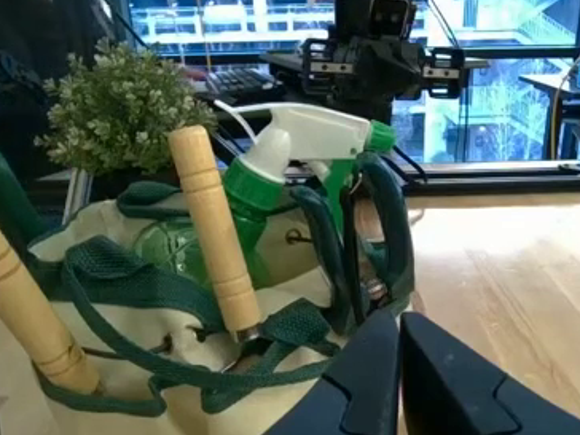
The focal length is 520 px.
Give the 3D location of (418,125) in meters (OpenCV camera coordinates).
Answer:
(0.877, -0.625, 3.464)

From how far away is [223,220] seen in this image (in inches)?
9.21

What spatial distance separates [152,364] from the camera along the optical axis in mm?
222

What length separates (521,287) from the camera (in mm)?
464

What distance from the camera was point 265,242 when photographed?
0.281 meters

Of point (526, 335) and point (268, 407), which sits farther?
point (526, 335)

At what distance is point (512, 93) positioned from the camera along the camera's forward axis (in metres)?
3.334

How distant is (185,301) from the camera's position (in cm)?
24.5

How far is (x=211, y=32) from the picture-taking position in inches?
134.55

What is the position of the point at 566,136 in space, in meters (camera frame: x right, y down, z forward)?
(1.654, -0.489, 2.929)

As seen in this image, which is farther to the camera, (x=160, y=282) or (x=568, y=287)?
(x=568, y=287)

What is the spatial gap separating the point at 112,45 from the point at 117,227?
1.255 feet

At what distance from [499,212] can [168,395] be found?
54.1 cm

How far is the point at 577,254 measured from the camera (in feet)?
1.710

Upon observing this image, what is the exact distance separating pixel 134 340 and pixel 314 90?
38.9 cm

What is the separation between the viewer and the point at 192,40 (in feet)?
11.308

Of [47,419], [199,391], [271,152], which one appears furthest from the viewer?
[47,419]

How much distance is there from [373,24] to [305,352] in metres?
0.435

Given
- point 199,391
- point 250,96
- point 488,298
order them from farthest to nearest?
point 250,96 > point 488,298 > point 199,391

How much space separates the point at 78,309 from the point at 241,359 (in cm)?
7.4

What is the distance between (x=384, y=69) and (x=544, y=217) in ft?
0.960

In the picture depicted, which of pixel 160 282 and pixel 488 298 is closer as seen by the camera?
pixel 160 282

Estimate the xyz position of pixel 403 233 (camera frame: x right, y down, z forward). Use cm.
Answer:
(5.4, 0.8, 23.9)
